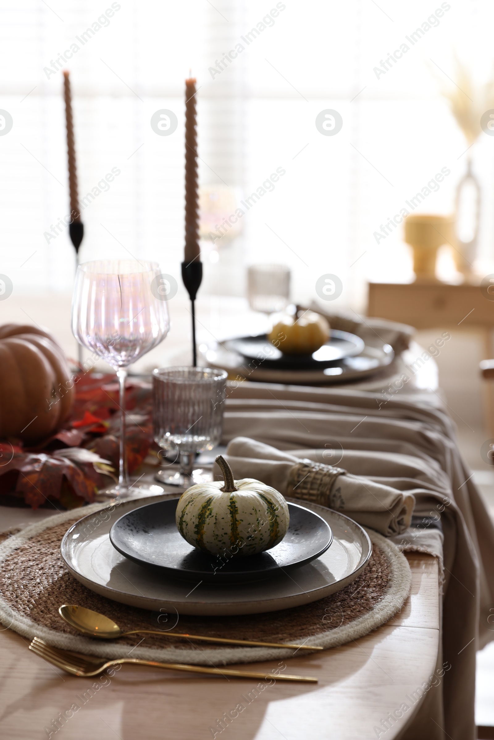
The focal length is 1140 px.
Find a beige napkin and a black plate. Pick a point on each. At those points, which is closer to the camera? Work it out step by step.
Beige napkin: pixel (322, 485), depth ≈ 112.7 cm
Black plate: pixel (196, 564), depth ≈ 94.4 cm
Comparison: 94.4 < 112.7
Closer to the camera: black plate
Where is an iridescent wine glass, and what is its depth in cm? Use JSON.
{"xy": [119, 324], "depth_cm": 116.3}
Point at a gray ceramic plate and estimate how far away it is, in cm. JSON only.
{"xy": [209, 597], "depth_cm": 90.4}
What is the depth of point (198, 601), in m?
0.89
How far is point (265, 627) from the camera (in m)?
0.90
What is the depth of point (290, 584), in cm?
92.8
